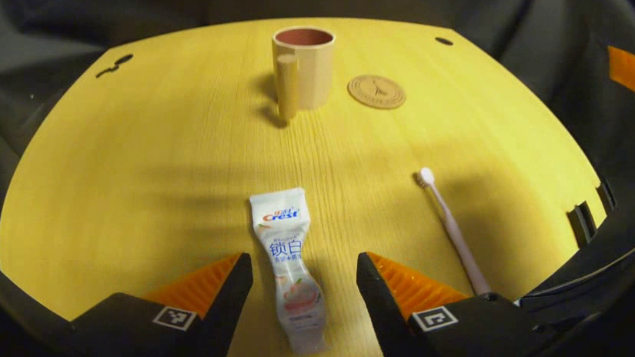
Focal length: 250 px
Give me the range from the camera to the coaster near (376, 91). 34.5 centimeters
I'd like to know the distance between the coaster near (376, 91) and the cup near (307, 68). 13.7 centimeters
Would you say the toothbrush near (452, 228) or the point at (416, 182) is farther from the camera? the point at (416, 182)
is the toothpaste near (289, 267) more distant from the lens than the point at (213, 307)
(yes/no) yes
